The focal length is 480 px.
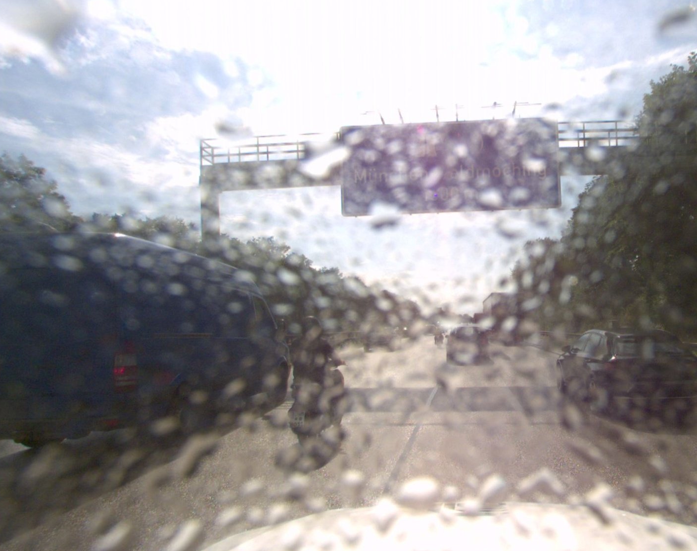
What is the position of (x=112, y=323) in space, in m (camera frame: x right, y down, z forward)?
(-2.39, 0.53, 5.79)

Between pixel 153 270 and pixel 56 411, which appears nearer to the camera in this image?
pixel 56 411

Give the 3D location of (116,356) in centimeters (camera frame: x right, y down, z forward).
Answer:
(-234, 88, 575)

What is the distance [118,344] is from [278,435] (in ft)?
6.38

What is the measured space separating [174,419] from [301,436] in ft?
7.02

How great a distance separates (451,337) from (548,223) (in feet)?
18.5

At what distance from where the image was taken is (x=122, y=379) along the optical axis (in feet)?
18.9

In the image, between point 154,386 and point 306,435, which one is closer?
point 306,435

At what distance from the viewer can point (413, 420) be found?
7.53 metres

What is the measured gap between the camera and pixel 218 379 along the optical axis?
778cm

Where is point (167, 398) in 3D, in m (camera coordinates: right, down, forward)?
(-2.13, 1.52, 6.51)

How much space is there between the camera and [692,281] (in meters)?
22.6

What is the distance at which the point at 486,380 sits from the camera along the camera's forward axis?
479 inches

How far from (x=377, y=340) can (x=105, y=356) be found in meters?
23.3

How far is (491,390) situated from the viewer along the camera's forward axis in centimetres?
1043

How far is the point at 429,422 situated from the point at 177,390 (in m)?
3.51

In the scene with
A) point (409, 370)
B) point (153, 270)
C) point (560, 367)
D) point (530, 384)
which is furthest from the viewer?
point (409, 370)

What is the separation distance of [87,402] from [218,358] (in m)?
2.42

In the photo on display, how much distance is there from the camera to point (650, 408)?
22.5 feet

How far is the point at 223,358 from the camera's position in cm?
792

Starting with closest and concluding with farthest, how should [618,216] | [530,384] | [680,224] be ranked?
[530,384] → [680,224] → [618,216]

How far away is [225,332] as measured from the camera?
26.7 ft

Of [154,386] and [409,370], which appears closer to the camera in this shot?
[154,386]
